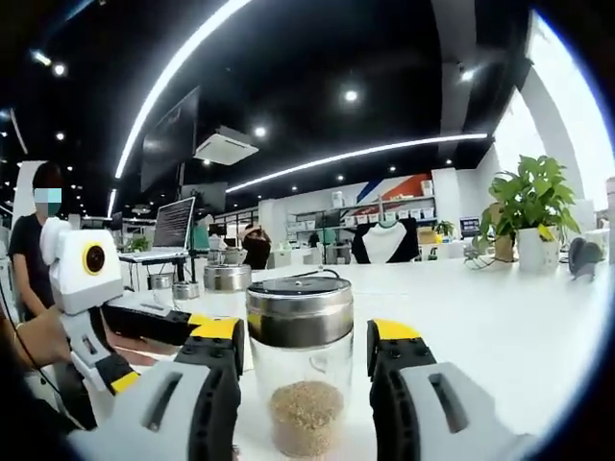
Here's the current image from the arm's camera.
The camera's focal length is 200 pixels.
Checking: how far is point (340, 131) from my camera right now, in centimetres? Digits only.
342.6

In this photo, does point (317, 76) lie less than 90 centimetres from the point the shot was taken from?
no

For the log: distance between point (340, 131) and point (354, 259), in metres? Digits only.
2.968

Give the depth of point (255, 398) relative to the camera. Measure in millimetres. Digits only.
136

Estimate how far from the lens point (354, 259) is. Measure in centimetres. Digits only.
129.3

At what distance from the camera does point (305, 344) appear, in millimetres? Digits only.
77

